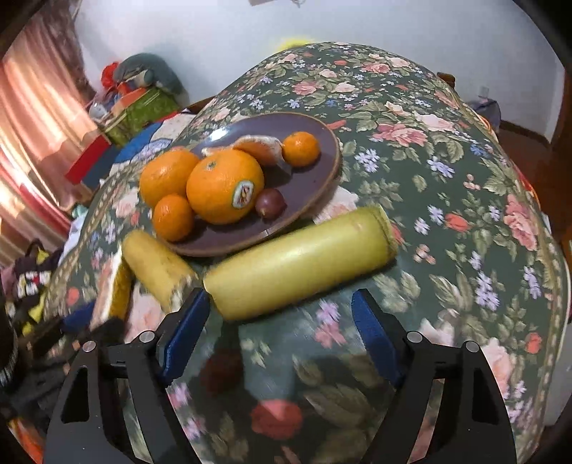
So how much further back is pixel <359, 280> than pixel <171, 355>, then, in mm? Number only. 57
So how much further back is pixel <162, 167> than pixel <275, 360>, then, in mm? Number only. 57
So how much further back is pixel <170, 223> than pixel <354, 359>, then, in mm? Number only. 53
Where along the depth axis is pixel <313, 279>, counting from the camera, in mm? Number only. 112
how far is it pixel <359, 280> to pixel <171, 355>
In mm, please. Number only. 104
